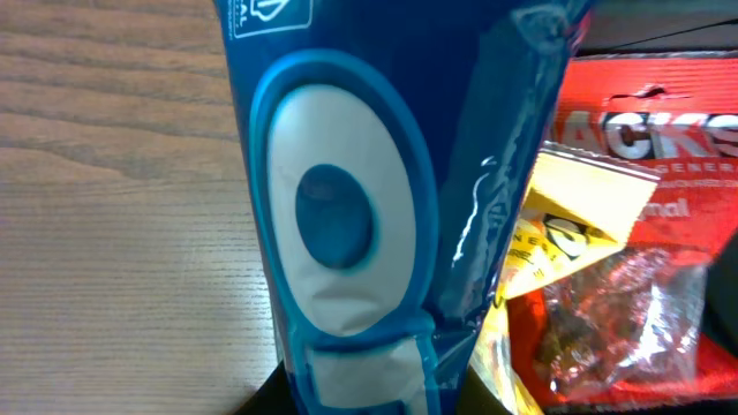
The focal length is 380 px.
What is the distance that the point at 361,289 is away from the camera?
6.2cm

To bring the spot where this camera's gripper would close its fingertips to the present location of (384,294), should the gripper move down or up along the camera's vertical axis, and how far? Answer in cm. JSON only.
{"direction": "up", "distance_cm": 2.0}

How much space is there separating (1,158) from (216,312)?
0.12 meters

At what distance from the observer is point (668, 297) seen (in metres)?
0.14

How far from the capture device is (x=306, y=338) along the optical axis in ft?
0.21

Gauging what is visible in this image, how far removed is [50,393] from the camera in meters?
0.20

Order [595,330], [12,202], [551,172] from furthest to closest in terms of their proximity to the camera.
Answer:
1. [12,202]
2. [595,330]
3. [551,172]

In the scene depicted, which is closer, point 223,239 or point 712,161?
point 712,161

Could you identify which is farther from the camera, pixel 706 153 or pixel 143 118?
pixel 143 118

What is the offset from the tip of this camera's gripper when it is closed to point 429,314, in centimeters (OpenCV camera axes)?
(1.0, -1.6, -3.4)

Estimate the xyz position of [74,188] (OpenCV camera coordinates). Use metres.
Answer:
(-0.135, -0.009, 0.168)

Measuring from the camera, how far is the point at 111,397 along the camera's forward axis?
0.663ft

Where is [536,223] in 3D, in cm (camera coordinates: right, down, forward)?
(5.7, 0.5, 12.9)

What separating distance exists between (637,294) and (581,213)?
0.146ft

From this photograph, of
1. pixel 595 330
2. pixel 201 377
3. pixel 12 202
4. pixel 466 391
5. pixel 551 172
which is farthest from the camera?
pixel 201 377

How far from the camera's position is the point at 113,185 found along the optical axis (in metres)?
0.17

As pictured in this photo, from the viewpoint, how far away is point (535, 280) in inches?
5.07

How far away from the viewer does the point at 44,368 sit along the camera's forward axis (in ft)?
0.64

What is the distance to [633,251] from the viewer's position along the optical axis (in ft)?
0.43

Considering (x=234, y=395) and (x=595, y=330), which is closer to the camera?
(x=595, y=330)

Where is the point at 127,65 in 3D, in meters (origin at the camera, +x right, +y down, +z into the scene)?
(-0.101, -0.059, 0.153)

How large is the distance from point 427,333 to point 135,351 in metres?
0.20

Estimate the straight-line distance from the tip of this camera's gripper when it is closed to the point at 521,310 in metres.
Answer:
0.09

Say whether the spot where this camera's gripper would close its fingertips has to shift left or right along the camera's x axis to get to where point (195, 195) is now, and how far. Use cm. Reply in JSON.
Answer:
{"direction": "left", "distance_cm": 7.9}

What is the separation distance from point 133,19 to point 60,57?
35mm

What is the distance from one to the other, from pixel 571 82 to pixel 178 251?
0.592ft

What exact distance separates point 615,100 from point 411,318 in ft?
0.39
